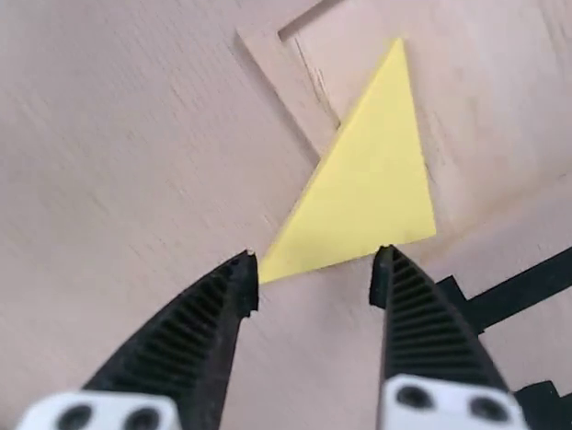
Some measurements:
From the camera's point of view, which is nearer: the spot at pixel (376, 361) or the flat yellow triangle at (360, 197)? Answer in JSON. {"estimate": "flat yellow triangle at (360, 197)"}
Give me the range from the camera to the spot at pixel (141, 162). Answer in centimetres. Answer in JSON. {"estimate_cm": 15.6}
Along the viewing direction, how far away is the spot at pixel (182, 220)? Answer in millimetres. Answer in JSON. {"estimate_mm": 166}
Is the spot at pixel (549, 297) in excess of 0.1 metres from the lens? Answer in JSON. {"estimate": true}
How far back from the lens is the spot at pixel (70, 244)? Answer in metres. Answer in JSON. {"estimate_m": 0.168}
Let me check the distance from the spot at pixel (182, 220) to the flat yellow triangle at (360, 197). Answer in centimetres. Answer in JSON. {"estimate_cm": 7.1}
